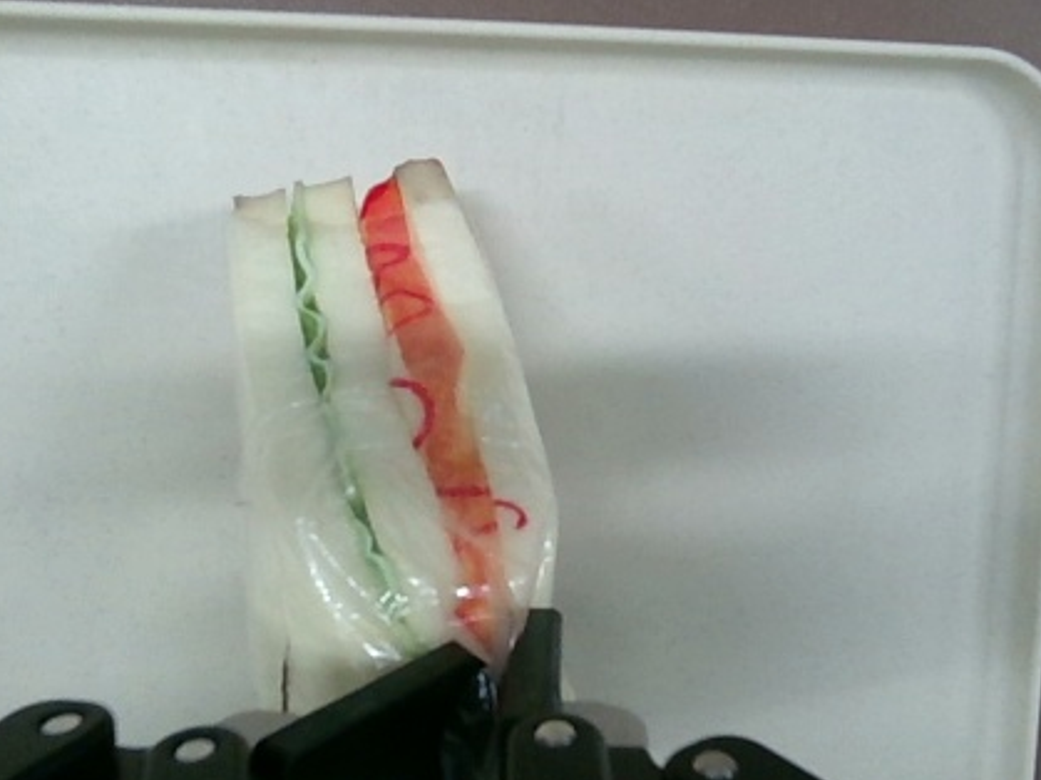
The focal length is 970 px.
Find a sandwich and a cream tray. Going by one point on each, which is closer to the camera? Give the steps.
Sandwich: at (391, 416), depth ≈ 16.0 cm
Cream tray: at (813, 363), depth ≈ 26.7 cm
Comparison: 16.0 < 26.7
Answer: sandwich
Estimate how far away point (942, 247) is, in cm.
27.2
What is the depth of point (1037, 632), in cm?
28.9
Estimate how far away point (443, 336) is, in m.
0.170
